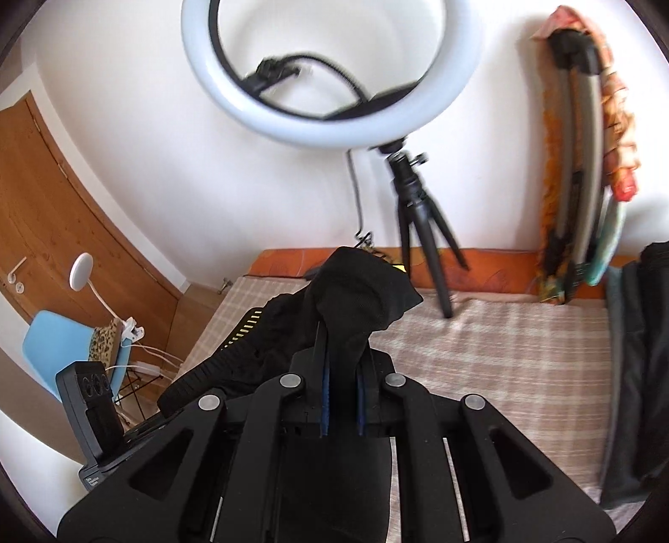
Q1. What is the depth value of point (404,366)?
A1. 0.30 metres

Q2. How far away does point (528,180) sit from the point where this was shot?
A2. 0.24 metres

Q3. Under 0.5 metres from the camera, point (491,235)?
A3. yes

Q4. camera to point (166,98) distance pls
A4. 0.36 metres

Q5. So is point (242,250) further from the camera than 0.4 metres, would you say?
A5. yes

